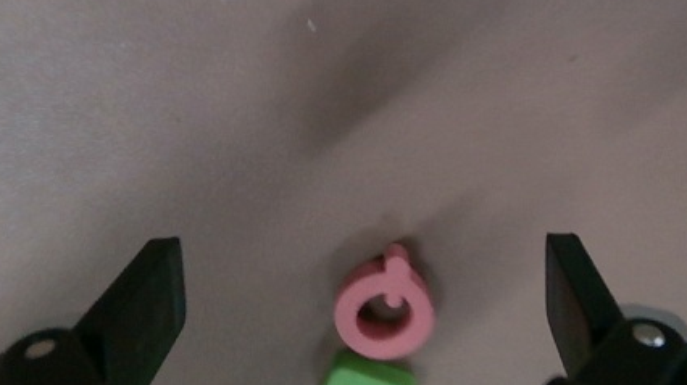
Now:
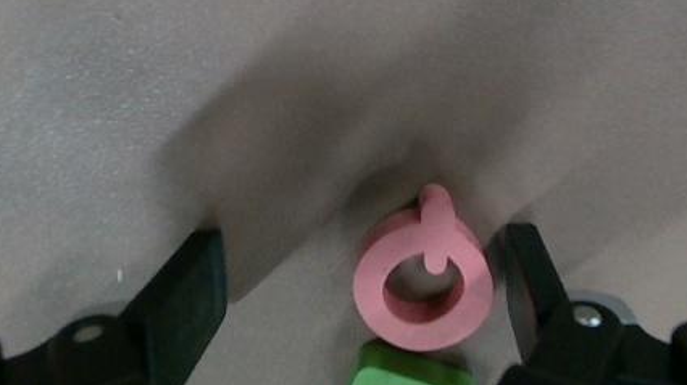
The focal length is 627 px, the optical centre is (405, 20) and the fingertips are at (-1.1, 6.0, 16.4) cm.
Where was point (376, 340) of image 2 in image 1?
[347, 350]
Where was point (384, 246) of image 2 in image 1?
[358, 286]
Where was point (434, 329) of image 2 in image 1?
[390, 344]
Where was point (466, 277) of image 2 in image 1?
[415, 311]
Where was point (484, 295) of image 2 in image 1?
[427, 323]
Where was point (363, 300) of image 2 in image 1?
[340, 322]
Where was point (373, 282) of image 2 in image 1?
[349, 310]
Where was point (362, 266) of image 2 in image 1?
[341, 299]
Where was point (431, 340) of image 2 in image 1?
[387, 352]
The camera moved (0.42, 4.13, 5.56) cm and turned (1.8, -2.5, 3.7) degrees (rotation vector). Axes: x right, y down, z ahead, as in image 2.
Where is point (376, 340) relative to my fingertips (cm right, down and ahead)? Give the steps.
Same point in image 1: (347, 350)
Lens distortion: small, but the parallax is too slight for a reliable depth
Depth ~ 15.5 cm
Right of the camera = (x - centre x) * depth / focal length = (376 - 405) * 15.5 / 627 = -0.7 cm
Down from the camera = (y - centre y) * depth / focal length = (340 - 20) * 15.5 / 627 = 7.9 cm
Offset = (right, down, depth) - fingertips = (-0.7, 7.9, 15.5) - (-1.1, 6.0, 16.4) = (0.4, 1.9, -0.9) cm
Between the fingers? no
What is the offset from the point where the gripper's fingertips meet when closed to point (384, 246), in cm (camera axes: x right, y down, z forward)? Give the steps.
Same point in image 1: (358, 286)
Lens distortion: small
Corrected for the turn = (358, 286) rotated by (-1.8, 2.5, -3.7) degrees = (403, 311)
Shift in y = 311 - 246 = 65 px
Pixels from centre = 311 - 20 = 291 px
Depth = (focal length * move down - pixels from centre * move ahead) / shift = (627 * 4.13 - 291 * 5.56) / 65 = (2589.51 - 1617.96) / 65 = 971.55 / 65 = 14.9 cm
Right of the camera = (x - centre x) * depth / focal length = (384 - 405) * 14.9 / 627 = -0.5 cm
Down from the camera = (y - centre y) * depth / focal length = (246 - 20) * 14.9 / 627 = 5.4 cm
Offset = (right, down, depth) - fingertips = (-0.5, 5.4, 14.9) - (-1.1, 6.0, 16.4) = (0.6, -0.6, -1.5) cm
Between the fingers? yes
